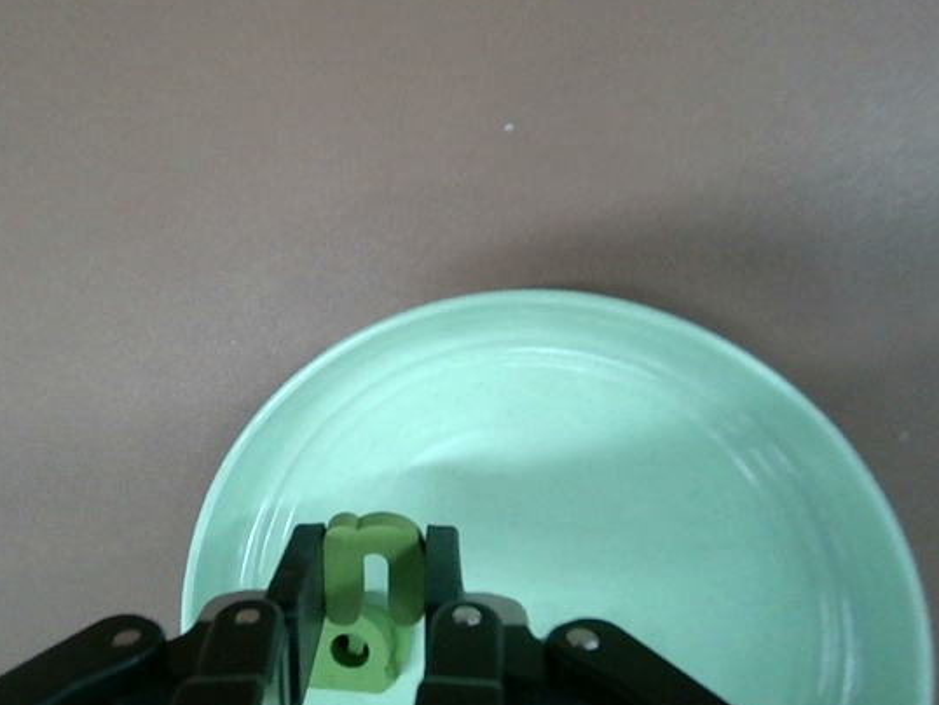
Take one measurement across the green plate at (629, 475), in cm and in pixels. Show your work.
Actual size ≈ 17.5 cm
Opposite edges: (243, 433), (912, 561)
Size in pixels = √((912 - 243)² + (561 - 433)²) = 681 px
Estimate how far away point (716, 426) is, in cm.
18.8
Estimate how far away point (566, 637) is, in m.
0.11
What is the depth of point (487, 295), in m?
0.18
